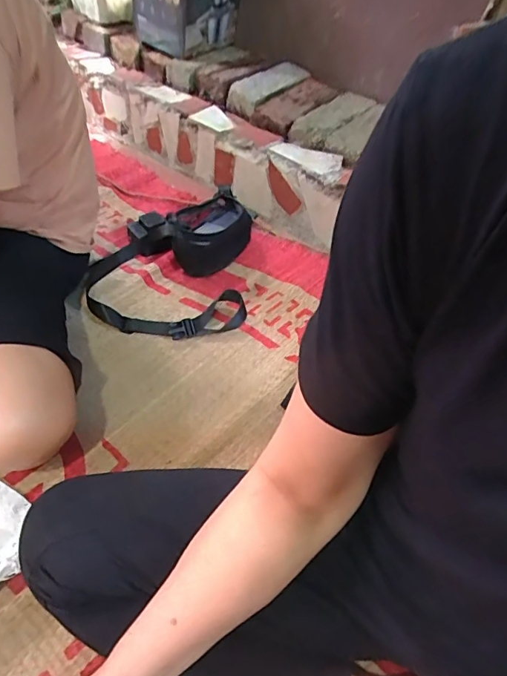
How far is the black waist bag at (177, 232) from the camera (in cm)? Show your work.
Edge pixels: (84, 294), (240, 294)
Physical size ≈ 27.6 cm
Size in the image = 240 - 84 = 156 px
Focal length ≈ 470 px
Depth = focal length × physical size / size in the image = 470 × 27.6 / 156 = 83.2 cm
